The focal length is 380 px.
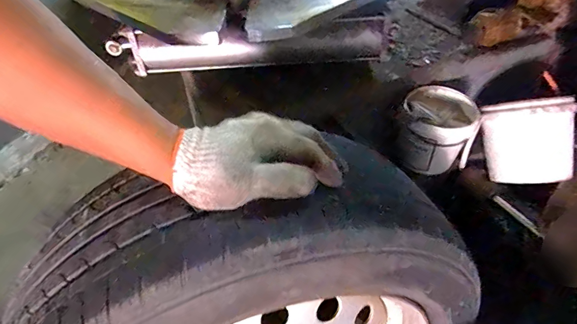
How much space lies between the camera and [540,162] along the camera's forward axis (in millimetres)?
686

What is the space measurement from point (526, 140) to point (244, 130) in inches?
23.42

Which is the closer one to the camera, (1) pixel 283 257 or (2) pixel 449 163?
(1) pixel 283 257

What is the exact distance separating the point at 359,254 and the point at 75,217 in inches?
11.12

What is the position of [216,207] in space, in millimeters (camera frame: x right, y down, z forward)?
(-57, 37, 302)

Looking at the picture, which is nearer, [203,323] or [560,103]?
[203,323]

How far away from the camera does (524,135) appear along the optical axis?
2.230 feet

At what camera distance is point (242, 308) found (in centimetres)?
31.9

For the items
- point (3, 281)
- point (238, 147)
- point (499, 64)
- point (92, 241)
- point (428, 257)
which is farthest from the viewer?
point (3, 281)

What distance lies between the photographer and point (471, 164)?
811 millimetres

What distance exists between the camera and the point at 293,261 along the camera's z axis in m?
0.306

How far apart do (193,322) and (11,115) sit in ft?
0.700

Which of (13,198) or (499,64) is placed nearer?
(499,64)

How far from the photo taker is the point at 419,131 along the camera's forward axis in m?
0.636

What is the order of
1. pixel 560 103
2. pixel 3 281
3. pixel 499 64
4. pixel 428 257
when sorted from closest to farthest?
pixel 428 257 → pixel 560 103 → pixel 499 64 → pixel 3 281

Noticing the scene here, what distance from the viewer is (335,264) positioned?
0.319 m

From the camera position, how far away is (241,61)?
1.931 feet

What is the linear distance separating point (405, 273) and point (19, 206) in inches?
50.42

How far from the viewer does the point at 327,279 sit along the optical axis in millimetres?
325

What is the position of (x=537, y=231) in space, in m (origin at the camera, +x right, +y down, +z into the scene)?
(0.456, 0.127, 0.693)

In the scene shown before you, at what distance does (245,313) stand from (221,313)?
2.2 cm

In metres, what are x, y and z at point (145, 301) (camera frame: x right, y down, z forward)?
(-0.109, 0.107, 0.289)

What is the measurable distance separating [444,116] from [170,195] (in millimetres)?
523
